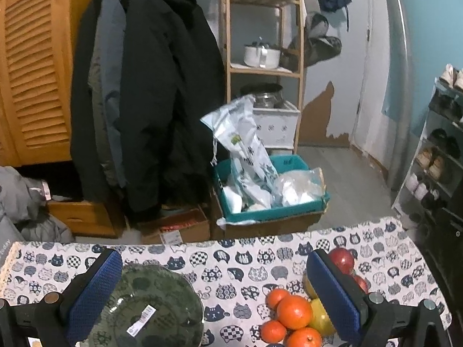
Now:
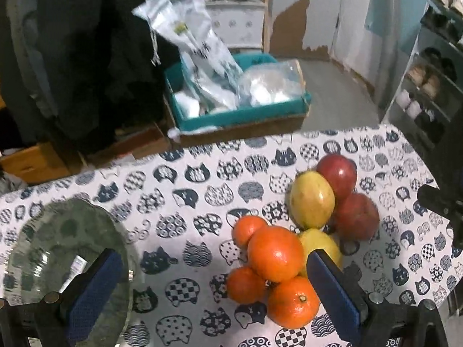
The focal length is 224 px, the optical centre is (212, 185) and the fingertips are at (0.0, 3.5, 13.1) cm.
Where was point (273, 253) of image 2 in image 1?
[293, 310]
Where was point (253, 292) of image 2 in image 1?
[277, 336]
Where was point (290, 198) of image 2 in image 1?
[306, 278]
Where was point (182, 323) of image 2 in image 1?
out of view
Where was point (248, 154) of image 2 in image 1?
[279, 246]
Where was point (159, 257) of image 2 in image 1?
[217, 311]
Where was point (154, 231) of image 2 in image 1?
[214, 294]
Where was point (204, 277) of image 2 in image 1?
[246, 325]
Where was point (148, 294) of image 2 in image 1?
[207, 334]
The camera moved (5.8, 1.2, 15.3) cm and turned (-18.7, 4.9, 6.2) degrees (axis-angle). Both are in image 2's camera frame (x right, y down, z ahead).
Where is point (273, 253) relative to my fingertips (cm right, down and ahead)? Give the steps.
Match in image 1: (293, 310)
Lens distortion: too large to triangulate
Estimated depth ≈ 21.0 cm
Right of the camera ≈ 6.1 cm
Down from the camera ≈ 6.8 cm
From the fingertips = (right, down, depth) − fingertips = (6.1, 6.8, 21.0) − (0.0, 3.5, 13.1) = (6.1, 3.3, 7.9) cm
Between the fingers? no
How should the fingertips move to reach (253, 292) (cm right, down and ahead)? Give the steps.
Match in image 1: (277, 336)
Lens distortion: too large to triangulate
Estimated depth ≈ 21.9 cm
Right of the camera ≈ 4.4 cm
Down from the camera ≈ 11.6 cm
From the fingertips = (right, down, depth) − fingertips = (4.4, 11.6, 21.9) − (0.0, 3.5, 13.1) = (4.4, 8.1, 8.8) cm
Between the fingers? no
